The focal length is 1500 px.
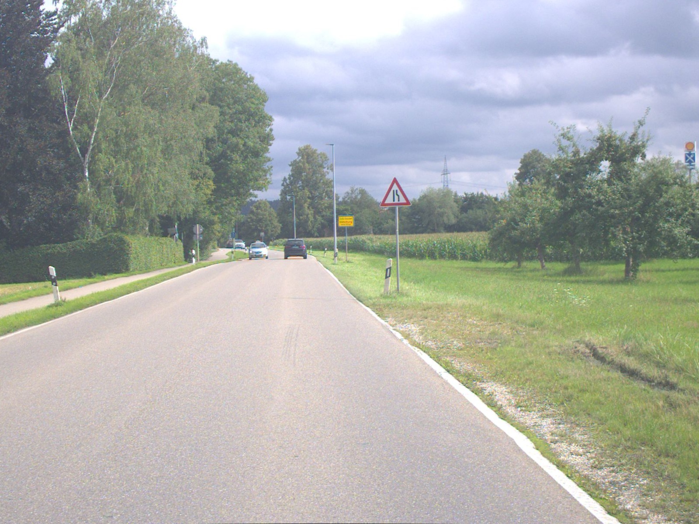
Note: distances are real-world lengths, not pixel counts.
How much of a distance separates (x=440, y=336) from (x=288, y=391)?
8408 mm

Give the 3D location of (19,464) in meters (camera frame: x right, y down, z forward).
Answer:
(-2.24, 1.36, 10.09)

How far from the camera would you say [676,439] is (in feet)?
37.3

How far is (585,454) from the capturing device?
1097 cm

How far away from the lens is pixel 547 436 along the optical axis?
11.9 metres

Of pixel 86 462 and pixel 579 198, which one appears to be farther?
pixel 579 198

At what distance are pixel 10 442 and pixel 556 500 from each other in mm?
4381

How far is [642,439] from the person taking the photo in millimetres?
11339

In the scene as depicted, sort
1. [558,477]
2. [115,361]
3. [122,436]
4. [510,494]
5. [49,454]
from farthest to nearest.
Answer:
[115,361], [122,436], [49,454], [558,477], [510,494]

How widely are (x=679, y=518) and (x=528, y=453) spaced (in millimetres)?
2360

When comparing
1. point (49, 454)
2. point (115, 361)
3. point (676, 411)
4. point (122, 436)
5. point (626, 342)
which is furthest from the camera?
point (626, 342)

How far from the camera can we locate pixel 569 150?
62.6 meters

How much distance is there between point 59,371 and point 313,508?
9.14 m

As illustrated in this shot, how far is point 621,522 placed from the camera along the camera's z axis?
8.29m

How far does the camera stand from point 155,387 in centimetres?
1487

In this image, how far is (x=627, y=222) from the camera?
60.8 metres

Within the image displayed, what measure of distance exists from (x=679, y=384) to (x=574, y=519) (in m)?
8.11

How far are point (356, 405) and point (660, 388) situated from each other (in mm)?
3520

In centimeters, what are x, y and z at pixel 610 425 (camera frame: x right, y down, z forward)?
(213, 133, 1228)

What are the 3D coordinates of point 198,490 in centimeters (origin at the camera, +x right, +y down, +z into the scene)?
(-91, 137, 902)

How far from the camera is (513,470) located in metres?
9.90

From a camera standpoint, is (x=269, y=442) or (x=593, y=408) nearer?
(x=269, y=442)

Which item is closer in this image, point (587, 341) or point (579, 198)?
point (587, 341)
